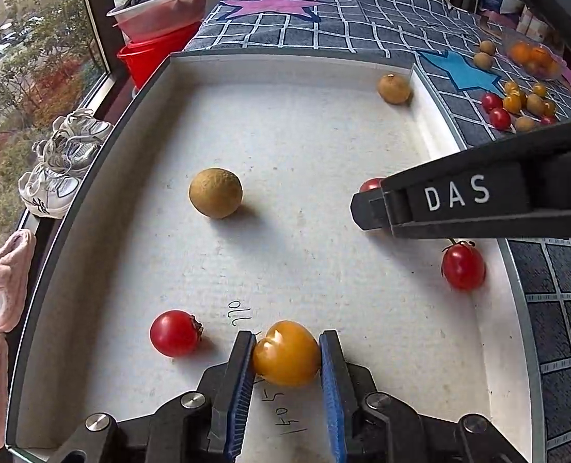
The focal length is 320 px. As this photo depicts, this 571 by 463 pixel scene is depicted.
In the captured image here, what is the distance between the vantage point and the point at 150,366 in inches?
4.70

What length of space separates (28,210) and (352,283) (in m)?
0.888

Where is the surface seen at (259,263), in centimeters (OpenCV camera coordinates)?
(-1.2, 1.5, 15.0)

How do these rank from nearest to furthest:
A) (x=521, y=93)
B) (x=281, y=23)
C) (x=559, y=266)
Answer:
(x=559, y=266)
(x=521, y=93)
(x=281, y=23)

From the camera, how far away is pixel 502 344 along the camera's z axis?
112mm

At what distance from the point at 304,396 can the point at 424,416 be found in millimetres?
57

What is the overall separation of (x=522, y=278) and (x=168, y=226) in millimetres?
206

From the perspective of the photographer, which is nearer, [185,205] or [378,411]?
[378,411]

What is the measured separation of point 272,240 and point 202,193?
0.041 m

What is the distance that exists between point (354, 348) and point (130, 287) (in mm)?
109

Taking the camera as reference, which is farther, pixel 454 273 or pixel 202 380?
pixel 454 273

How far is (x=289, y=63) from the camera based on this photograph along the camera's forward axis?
240mm

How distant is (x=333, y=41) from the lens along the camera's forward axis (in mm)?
329

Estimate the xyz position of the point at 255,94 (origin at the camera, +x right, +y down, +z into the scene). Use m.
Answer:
(-0.024, -0.113, 0.243)

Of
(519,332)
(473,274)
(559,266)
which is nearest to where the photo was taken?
(519,332)

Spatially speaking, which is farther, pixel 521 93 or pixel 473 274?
pixel 521 93

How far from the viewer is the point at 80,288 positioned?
13.3 cm

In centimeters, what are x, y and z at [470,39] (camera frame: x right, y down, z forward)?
(29.1, -31.6, 38.0)

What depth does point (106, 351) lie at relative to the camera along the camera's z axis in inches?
4.79

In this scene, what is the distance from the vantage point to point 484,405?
0.109 m

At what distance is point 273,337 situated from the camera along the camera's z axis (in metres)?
0.107

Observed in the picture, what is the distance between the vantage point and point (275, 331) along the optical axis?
109mm

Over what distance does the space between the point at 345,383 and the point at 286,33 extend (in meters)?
0.372
